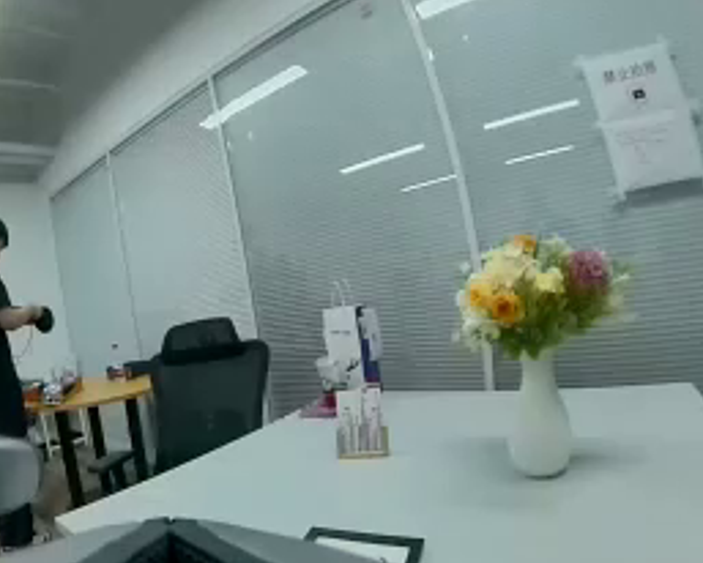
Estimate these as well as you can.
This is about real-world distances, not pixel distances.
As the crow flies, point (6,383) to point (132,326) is 1.37 m.
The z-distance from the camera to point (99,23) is 2.71 m.
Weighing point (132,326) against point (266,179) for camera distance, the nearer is point (266,179).
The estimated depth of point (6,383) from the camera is 1.35 m.
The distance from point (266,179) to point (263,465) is 1.64 m.
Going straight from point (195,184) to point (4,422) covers 1.73 m.
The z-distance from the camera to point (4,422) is 1.29 m.
